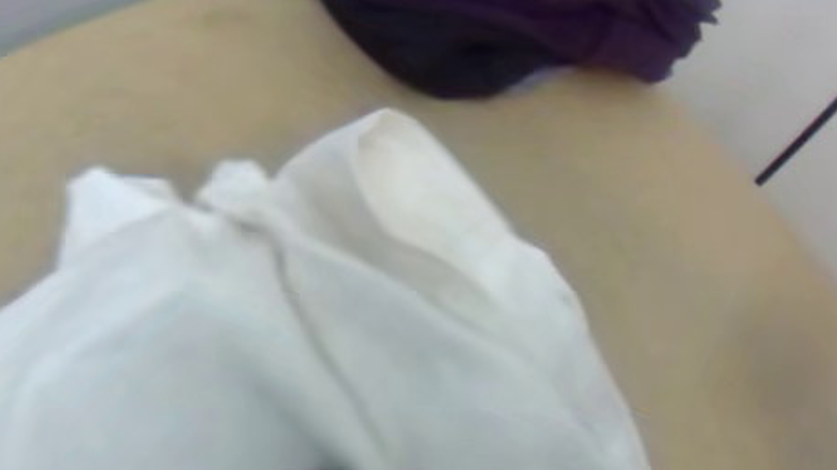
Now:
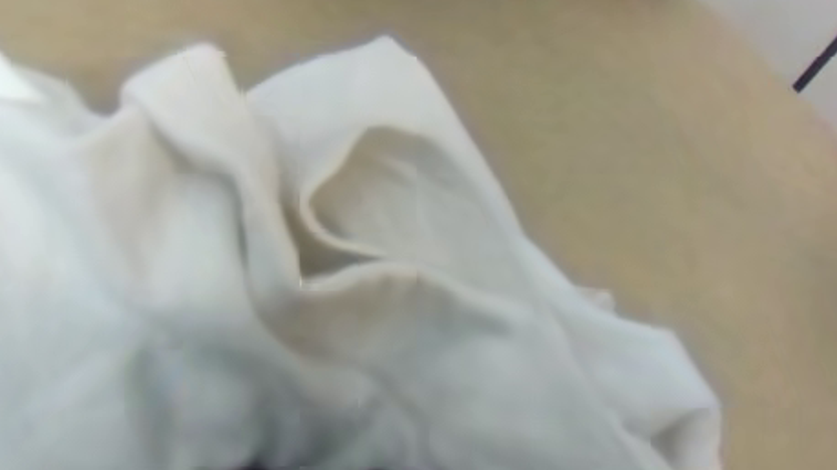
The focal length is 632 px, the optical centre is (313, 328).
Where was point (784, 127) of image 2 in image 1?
[736, 212]
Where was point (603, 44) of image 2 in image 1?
[583, 150]
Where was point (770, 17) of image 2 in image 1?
[782, 74]
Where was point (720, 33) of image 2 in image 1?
[685, 131]
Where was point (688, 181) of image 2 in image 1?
[629, 253]
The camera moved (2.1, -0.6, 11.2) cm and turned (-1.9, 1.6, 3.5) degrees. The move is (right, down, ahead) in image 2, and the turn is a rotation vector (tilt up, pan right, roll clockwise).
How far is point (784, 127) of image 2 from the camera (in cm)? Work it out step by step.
Match in image 1: (736, 212)
Lens distortion: too large to triangulate
Depth by eye ≈ 23.5 cm
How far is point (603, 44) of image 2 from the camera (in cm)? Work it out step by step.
Match in image 1: (583, 150)
Lens distortion: too large to triangulate
Depth by eye ≈ 21.8 cm
